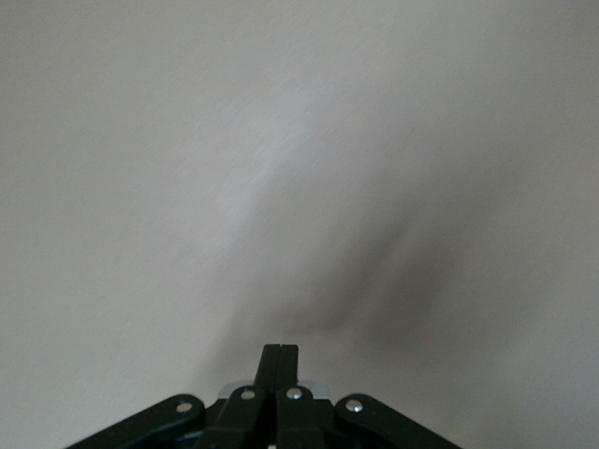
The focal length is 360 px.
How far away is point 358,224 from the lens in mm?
191

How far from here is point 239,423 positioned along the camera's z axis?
0.100 m

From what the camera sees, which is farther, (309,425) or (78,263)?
(78,263)

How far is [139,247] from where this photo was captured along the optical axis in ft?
0.638

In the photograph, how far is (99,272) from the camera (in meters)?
0.196

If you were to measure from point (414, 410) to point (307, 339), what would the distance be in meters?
0.071

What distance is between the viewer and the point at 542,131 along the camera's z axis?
7.23 inches

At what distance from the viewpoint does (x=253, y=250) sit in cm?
19.3

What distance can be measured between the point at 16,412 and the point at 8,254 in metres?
0.089

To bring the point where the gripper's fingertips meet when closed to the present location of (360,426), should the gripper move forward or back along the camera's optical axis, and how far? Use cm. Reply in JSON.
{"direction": "back", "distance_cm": 6.3}

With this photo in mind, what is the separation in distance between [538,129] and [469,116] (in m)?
0.036

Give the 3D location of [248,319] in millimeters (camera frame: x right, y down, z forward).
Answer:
(-29, 49, 196)

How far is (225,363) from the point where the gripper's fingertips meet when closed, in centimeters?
4.8

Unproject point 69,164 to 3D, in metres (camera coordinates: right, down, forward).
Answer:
(-0.123, -0.034, 0.190)

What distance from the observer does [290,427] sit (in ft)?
0.314

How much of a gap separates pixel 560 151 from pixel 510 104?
35mm

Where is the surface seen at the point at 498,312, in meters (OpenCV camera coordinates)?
(0.105, 0.045, 0.193)

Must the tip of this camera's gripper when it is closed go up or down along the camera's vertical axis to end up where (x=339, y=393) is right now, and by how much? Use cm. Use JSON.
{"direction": "down", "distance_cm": 2.9}

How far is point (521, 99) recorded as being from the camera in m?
0.182

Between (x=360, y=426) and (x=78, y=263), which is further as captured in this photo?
(x=78, y=263)

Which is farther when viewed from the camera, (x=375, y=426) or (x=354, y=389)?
(x=354, y=389)

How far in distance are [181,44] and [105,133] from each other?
61 mm

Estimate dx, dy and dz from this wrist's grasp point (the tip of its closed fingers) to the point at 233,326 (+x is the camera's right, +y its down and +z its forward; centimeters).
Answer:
(-2.7, -0.9, 3.2)

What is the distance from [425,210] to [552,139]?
0.073m

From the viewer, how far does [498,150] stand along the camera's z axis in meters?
0.185
